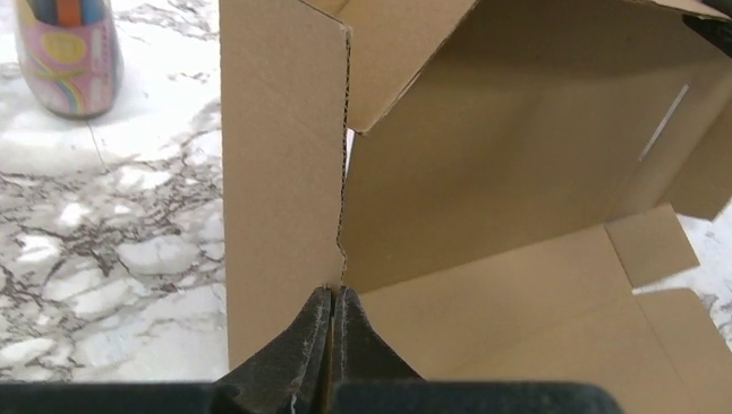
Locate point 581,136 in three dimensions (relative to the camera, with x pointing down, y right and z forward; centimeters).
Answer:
(-4.3, 13.2, 30.4)

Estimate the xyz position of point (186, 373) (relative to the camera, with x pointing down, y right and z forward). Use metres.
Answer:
(0.083, -0.089, 0.238)

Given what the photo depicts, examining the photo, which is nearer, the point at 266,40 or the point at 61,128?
the point at 266,40

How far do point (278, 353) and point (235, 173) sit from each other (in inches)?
3.78

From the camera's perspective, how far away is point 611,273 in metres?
0.380

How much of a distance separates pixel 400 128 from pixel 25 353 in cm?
20.0

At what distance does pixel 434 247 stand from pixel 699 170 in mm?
248

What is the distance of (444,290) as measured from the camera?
31.7cm

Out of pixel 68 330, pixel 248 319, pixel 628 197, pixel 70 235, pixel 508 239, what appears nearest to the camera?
pixel 248 319

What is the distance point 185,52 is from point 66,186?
124 millimetres

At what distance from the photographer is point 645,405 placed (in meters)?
0.333

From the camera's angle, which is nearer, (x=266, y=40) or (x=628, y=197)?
(x=266, y=40)

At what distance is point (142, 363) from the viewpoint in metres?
0.232

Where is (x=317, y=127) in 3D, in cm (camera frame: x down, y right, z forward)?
(-2.0, -1.2, 12.6)

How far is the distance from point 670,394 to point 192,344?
12.97 inches

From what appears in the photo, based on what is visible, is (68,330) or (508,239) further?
(508,239)

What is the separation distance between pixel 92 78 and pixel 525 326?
0.299 metres

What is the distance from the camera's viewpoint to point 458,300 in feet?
1.040

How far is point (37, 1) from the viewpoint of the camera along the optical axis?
21.3 centimetres

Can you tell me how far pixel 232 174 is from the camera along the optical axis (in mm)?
176

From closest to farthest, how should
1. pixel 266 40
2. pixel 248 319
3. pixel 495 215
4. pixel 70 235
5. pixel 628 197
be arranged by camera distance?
pixel 266 40 → pixel 248 319 → pixel 70 235 → pixel 495 215 → pixel 628 197

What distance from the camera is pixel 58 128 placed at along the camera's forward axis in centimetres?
27.3

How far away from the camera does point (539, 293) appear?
1.134 feet
